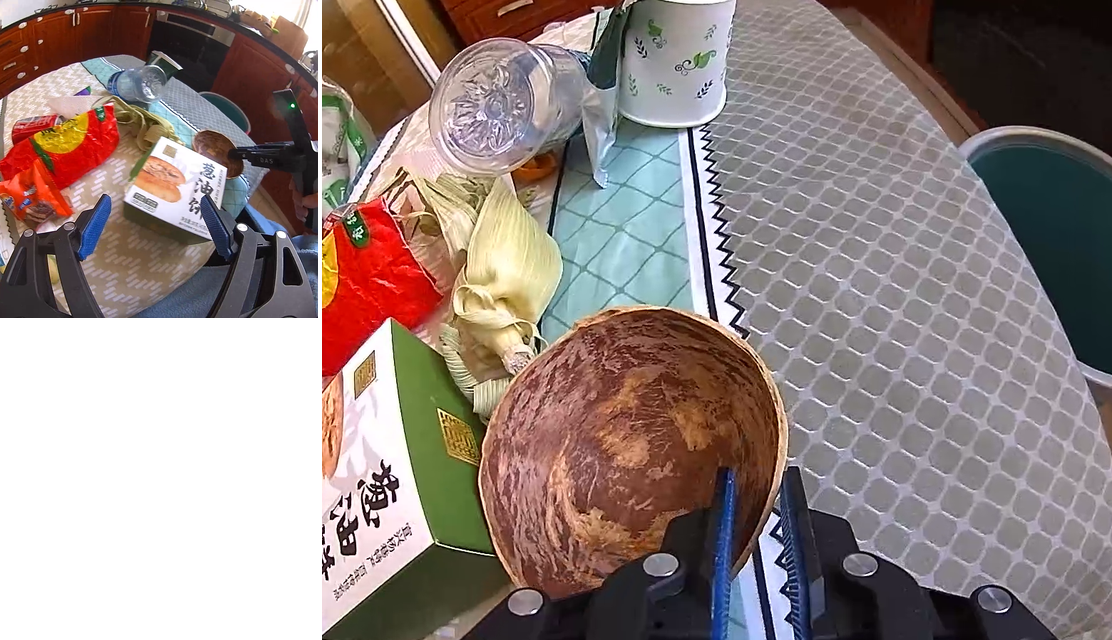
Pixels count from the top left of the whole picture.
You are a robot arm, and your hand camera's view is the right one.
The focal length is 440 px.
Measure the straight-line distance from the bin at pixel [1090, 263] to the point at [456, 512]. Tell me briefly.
Roughly 19.8 inches.
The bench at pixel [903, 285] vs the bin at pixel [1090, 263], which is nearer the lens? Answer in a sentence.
The bench sits closer.
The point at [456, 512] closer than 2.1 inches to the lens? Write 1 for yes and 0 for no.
0
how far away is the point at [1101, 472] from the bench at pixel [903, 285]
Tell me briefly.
About 4.4 inches.
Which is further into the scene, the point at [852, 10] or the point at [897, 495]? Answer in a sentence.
The point at [852, 10] lies farther out.
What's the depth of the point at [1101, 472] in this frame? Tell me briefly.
Approximately 4.3 inches.
